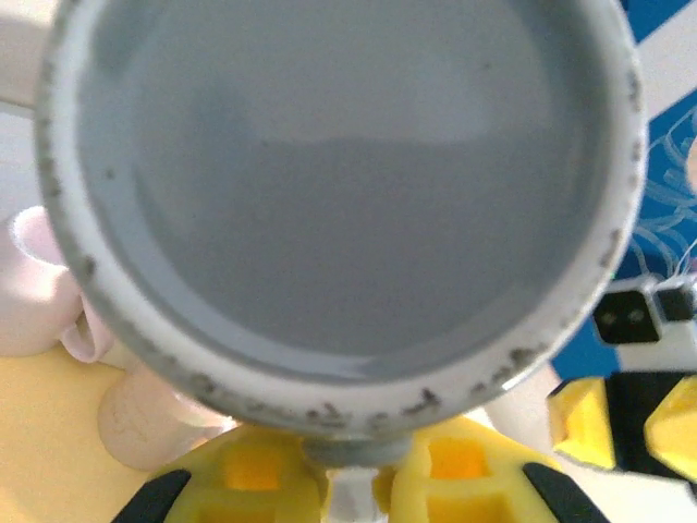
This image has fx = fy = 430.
In terms of distance to the camera, between pixel x=642, y=324 and pixel x=187, y=493 the larger belongs to pixel x=642, y=324.
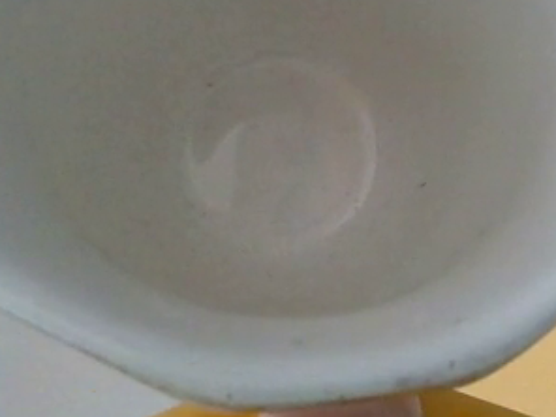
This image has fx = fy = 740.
In terms of distance to the camera, between pixel x=61, y=139 and pixel x=213, y=365 the larger belongs to pixel x=61, y=139.
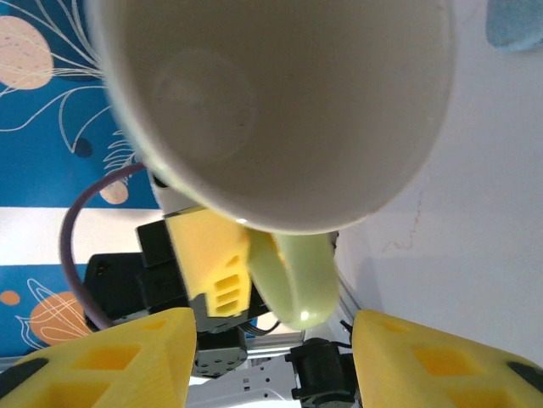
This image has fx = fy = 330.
In terms of distance to the camera, between pixel x=343, y=88 and pixel x=405, y=20 the larger belongs to pixel x=343, y=88.
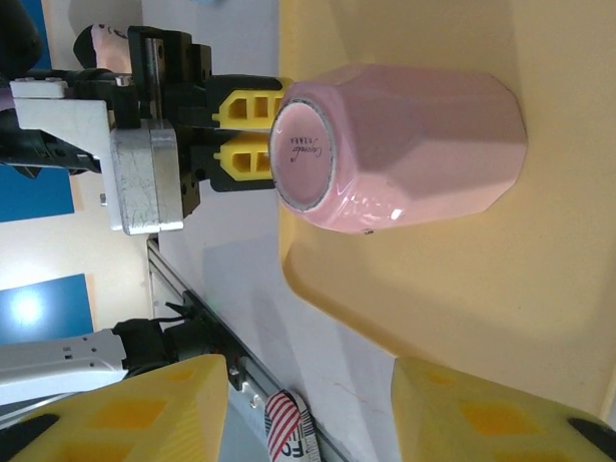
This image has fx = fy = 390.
In terms of distance to the camera, between pixel x=285, y=200 and pixel x=381, y=118 the larger belongs to pixel x=285, y=200.
